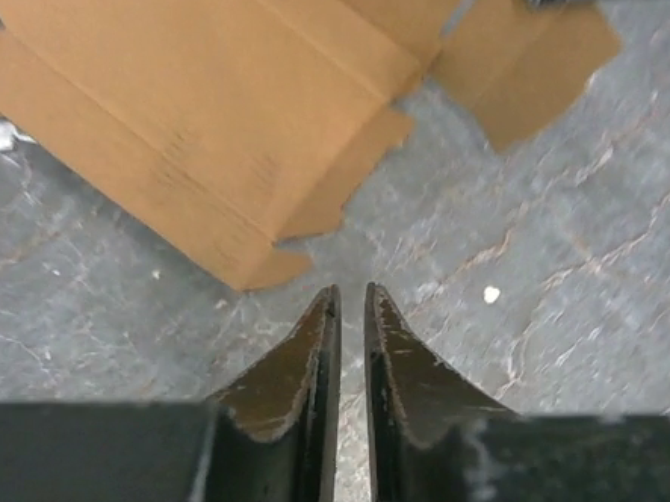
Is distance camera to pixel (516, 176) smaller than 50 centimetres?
yes

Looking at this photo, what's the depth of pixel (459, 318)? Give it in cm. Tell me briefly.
Roughly 24.5 centimetres.

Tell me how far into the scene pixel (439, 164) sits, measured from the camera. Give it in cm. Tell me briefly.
Looks like 26.5 centimetres.

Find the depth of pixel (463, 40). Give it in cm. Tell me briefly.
About 23.4 centimetres.

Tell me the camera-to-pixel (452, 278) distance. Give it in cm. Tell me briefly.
It's 24.9 centimetres away.

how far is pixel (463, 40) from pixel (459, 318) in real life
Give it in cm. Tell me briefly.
Around 11.4 centimetres, point to point.

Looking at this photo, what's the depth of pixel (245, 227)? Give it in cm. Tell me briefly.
22.1 centimetres or so.

